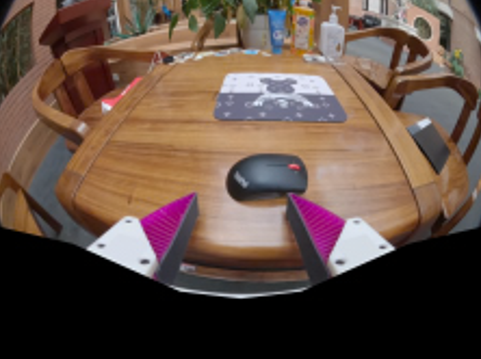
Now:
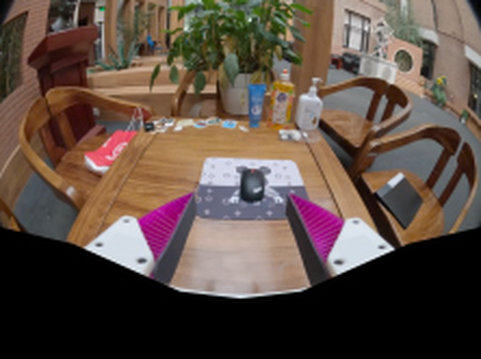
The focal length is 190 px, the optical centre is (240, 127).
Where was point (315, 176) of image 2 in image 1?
[345, 90]
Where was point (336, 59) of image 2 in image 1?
[357, 20]
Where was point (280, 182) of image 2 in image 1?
[308, 90]
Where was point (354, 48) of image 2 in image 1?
[374, 11]
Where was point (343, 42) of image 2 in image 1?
[363, 5]
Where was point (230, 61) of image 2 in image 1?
[249, 0]
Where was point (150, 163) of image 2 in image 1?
[168, 84]
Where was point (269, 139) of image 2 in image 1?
[293, 61]
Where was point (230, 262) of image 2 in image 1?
hidden
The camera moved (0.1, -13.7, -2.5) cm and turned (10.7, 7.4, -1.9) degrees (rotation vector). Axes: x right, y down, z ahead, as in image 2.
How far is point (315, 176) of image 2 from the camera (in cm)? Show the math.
Match in image 1: (345, 90)
Lens distortion: too large to triangulate
Depth: about 47.6 cm
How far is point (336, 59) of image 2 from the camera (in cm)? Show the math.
Match in image 1: (357, 20)
Lens distortion: too large to triangulate
Depth: about 579.0 cm
